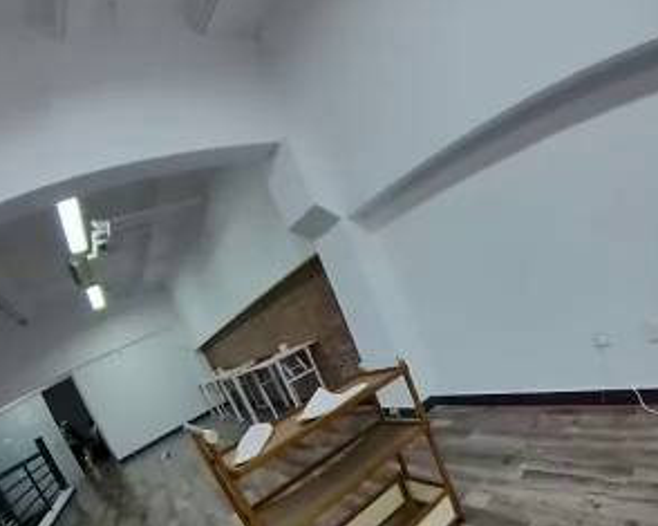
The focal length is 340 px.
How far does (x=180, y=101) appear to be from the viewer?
212.8cm

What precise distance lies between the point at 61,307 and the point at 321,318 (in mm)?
5233

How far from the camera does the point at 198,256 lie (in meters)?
4.982

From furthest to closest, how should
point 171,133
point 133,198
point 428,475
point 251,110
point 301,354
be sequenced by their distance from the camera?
point 133,198
point 301,354
point 251,110
point 171,133
point 428,475

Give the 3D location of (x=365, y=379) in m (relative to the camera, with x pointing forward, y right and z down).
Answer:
(1.147, 0.130, 0.404)

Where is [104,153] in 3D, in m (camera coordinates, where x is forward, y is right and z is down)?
(1.783, -1.197, -0.669)

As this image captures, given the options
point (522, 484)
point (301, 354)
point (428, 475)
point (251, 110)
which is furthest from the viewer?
point (301, 354)

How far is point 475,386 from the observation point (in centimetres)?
196.2

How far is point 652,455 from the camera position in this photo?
0.820m

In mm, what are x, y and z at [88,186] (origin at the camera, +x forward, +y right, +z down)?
(1811, -1323, -511)

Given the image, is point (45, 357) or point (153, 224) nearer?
point (153, 224)

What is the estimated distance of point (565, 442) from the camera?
3.850ft

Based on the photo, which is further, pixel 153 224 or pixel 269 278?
pixel 153 224

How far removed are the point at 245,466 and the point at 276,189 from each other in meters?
2.158

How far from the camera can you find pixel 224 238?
13.482ft

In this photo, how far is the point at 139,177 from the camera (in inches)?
79.84

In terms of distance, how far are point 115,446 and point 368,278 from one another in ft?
18.823

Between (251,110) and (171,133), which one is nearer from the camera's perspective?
(171,133)

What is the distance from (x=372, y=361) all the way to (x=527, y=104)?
185.1cm

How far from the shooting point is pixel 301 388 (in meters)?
3.889

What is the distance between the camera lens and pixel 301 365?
3350 millimetres

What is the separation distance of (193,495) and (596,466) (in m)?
2.955

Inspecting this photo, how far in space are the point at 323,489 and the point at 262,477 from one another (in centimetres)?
170.5
